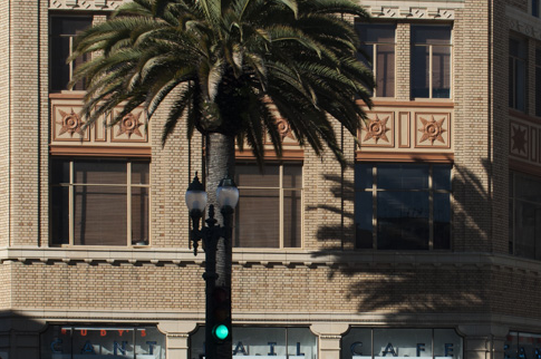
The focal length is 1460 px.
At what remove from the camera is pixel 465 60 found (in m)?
40.0

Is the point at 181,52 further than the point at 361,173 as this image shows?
No

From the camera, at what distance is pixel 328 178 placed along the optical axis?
129ft

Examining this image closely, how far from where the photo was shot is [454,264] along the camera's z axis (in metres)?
39.5

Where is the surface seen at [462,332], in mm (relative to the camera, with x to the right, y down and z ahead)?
(5176, 4141, 39324)

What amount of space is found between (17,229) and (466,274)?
1204cm

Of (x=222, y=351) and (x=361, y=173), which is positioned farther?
(x=361, y=173)

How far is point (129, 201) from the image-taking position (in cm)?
3918

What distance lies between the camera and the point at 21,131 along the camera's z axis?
38923 mm

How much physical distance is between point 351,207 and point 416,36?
517 cm

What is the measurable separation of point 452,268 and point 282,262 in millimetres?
4627

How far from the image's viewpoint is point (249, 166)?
3971 cm

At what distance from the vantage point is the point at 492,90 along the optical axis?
4016cm

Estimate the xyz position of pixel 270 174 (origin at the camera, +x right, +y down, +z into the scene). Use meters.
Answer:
(0.00, -0.14, 39.62)

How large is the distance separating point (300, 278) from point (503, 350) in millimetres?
6024

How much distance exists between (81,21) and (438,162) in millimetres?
10363

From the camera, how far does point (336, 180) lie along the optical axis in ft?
129

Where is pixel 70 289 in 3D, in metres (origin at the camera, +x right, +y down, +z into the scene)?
(-5.20, 2.87, 38.58)

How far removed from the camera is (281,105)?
3467 centimetres

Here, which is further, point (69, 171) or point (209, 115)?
point (69, 171)

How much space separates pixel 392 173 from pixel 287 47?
23.5 feet
